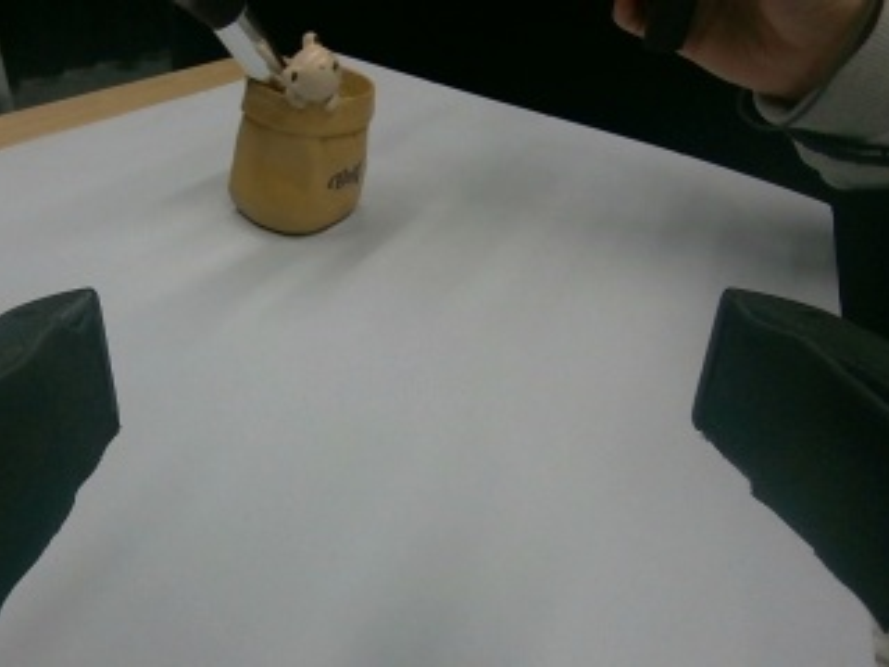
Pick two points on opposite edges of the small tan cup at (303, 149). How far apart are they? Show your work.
Actual size ≈ 7.3 cm
Edge pixels: (238, 140), (364, 158)
Apparent size = √((364 - 238)² + (158 - 140)²) = 127 px
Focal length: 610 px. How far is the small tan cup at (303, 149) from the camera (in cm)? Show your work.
Distance = focal length × actual size / apparent size = 610 × 7.3 / 127 = 35.1 cm
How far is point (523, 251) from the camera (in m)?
0.378
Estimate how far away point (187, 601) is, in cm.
18.1
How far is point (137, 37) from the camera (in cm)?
205.7
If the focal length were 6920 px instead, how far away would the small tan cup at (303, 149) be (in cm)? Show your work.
Distance = focal length × actual size / apparent size = 6920 × 7.3 / 127 = 397.8 cm
